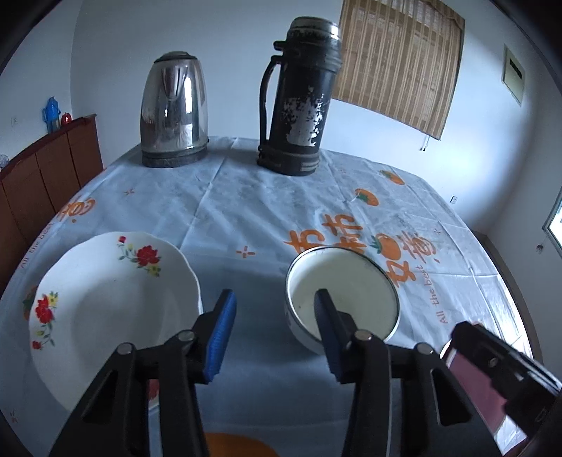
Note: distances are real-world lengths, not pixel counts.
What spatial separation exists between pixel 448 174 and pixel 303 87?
2255mm

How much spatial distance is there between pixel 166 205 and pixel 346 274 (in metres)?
0.265

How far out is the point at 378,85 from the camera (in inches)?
48.43

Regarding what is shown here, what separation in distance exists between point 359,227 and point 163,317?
29.4cm

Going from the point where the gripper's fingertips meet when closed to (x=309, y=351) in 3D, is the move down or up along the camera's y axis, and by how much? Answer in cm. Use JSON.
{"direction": "down", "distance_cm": 6.3}

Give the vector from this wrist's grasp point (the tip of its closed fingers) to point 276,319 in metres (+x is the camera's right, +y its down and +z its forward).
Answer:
(0.002, 0.039, 0.061)

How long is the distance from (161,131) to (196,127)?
0.245ft

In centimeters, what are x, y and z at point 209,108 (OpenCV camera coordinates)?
(-51.3, -104.1, 140.5)

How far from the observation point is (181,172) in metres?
0.374

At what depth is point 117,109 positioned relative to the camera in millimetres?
1309

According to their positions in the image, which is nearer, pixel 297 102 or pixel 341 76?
pixel 297 102

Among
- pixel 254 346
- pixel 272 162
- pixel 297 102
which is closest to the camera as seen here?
pixel 254 346

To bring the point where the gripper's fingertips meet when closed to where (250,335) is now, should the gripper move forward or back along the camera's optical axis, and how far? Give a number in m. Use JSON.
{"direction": "forward", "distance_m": 0.045}

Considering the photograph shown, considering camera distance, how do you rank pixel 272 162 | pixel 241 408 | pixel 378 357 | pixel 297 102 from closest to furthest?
1. pixel 378 357
2. pixel 241 408
3. pixel 297 102
4. pixel 272 162

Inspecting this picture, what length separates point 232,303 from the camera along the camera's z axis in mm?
112

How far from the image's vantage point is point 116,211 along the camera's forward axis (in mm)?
267

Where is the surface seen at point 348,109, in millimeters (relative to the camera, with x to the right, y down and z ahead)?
(589, -1040, 1405)

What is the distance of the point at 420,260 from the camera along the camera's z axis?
289 mm

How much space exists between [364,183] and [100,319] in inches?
20.84

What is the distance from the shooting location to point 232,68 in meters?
1.187

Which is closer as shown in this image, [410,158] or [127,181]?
[127,181]

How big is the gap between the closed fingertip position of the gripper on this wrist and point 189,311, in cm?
6.6

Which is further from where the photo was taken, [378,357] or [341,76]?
[341,76]

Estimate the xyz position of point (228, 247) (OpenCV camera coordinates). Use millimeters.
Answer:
(-55, 8, 250)

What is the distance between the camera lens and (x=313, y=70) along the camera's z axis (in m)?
0.281

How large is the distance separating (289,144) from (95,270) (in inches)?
14.64

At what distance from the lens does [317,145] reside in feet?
1.310
